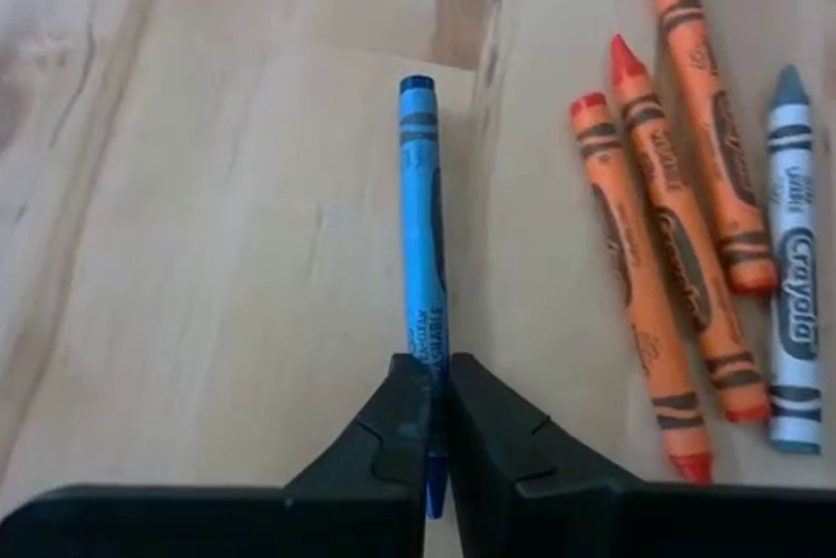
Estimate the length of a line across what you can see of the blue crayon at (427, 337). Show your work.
Physical span ≈ 9.0 cm
Edges: (416, 76), (436, 516)
Span in the image = √((436 − 416)² + (516 − 76)²) = 440 px
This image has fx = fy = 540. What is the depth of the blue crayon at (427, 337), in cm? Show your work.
Depth = focal length × physical span ÷ span in the image = 540 × 9.0 ÷ 440 = 11.0 cm
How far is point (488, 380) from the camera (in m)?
0.090
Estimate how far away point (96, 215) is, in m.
0.118
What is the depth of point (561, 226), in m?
0.122
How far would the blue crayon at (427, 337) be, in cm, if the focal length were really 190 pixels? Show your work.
Depth = focal length × physical span ÷ span in the image = 190 × 9.0 ÷ 440 = 3.9 cm
